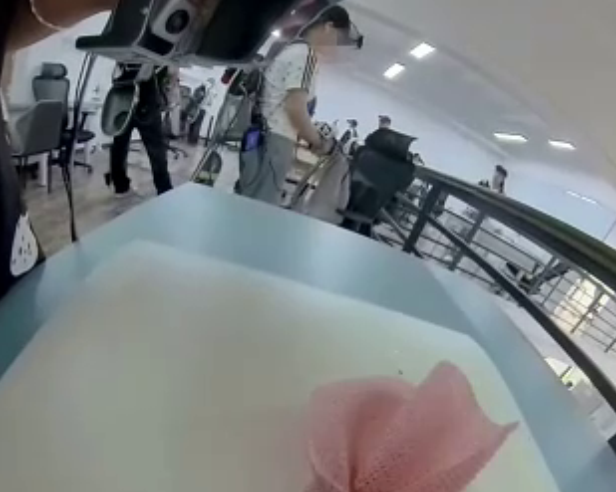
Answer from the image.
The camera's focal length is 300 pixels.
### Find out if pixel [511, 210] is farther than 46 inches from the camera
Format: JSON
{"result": false}

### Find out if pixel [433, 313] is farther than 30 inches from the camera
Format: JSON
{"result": false}

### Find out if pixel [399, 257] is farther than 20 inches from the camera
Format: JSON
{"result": true}

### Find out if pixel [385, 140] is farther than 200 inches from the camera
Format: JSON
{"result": false}

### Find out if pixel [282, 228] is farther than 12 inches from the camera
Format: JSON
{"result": true}

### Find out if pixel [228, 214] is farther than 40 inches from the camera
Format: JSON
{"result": false}

